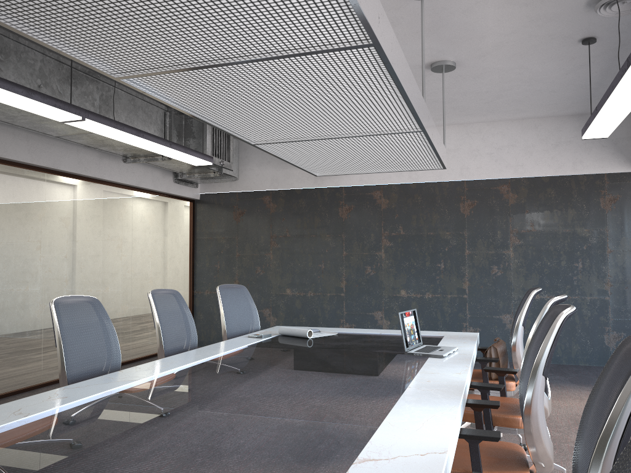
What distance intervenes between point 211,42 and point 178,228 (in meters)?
6.65

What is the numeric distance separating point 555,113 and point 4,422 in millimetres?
7218

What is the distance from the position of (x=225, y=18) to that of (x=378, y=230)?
6215 millimetres

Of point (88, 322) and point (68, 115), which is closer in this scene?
point (88, 322)

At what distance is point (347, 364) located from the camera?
10.8 feet

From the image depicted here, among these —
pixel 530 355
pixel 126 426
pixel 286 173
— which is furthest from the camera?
pixel 286 173

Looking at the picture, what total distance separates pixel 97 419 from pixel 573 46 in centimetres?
500

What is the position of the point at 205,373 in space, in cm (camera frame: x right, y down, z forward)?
(-61, 76, 305)

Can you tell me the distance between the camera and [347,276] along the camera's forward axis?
828cm

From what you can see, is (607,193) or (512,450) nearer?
(512,450)

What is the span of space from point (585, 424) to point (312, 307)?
22.7 feet

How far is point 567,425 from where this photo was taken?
454cm

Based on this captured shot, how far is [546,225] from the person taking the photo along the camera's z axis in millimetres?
7437

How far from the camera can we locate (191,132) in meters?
6.92

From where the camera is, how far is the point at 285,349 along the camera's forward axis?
3.89 metres

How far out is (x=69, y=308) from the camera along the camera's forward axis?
3.26 metres

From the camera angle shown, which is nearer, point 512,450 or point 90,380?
point 512,450

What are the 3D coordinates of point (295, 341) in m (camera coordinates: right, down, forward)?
(-0.16, 0.82, 4.29)

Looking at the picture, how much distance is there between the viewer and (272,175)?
8.75 meters

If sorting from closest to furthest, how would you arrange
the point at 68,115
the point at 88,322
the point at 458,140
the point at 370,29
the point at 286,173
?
the point at 370,29 → the point at 88,322 → the point at 68,115 → the point at 458,140 → the point at 286,173

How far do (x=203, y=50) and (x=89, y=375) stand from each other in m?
2.03

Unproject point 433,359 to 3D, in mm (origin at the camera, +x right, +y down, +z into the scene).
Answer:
(739, 773, 3421)

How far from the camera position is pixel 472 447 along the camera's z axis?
229cm
